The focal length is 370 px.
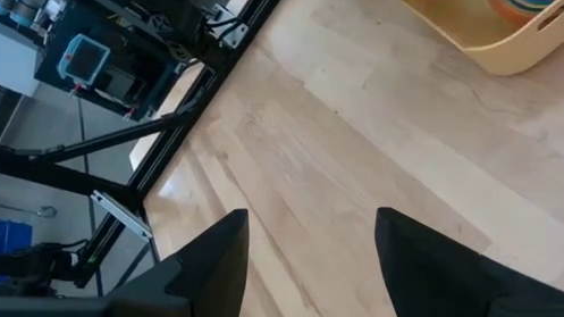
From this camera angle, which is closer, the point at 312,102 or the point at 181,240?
the point at 312,102

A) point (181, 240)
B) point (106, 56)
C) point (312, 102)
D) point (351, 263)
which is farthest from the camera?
point (106, 56)

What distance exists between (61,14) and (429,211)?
8.723 feet

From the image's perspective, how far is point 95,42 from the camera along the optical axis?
241.2cm

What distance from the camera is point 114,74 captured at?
8.824ft

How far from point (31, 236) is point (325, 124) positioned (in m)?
3.886

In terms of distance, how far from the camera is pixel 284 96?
602 mm

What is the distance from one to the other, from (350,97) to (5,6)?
2.612 metres

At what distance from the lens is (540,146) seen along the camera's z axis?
0.335m

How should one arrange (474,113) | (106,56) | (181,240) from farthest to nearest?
(106,56) > (181,240) > (474,113)

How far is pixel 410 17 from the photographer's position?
1.582 ft

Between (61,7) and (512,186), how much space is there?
8.939 ft

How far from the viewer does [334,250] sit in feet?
1.456

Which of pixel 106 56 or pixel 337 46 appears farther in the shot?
pixel 106 56

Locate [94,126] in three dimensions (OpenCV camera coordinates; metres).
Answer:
(-1.896, -0.320, 3.651)

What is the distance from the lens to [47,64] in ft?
7.817

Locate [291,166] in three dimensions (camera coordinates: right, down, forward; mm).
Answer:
(13, 12, 539)

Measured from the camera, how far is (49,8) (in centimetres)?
230.0

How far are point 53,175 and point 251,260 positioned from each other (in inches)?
17.11

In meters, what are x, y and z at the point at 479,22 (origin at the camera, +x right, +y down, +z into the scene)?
(0.221, -0.152, 0.412)

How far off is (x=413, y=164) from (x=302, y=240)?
17.2 centimetres

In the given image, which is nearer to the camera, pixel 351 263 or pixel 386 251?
pixel 386 251

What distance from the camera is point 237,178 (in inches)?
24.19
